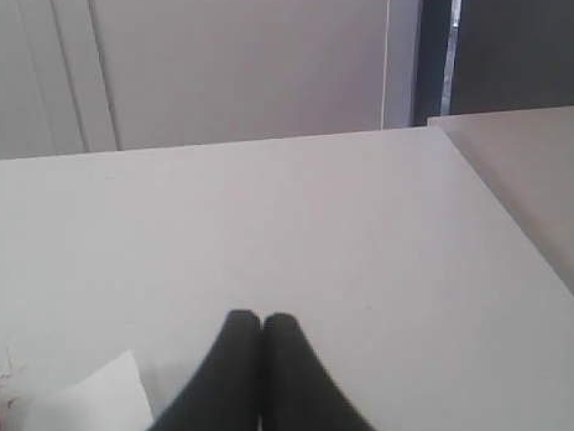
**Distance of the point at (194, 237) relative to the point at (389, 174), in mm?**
234 millimeters.

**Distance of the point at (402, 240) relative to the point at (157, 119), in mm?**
541 millimeters.

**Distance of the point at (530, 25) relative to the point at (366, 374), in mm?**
689 millimeters.

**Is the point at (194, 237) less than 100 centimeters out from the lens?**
Yes.

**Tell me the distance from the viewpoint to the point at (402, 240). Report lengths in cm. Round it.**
58 centimeters.

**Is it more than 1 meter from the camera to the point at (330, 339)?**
No.

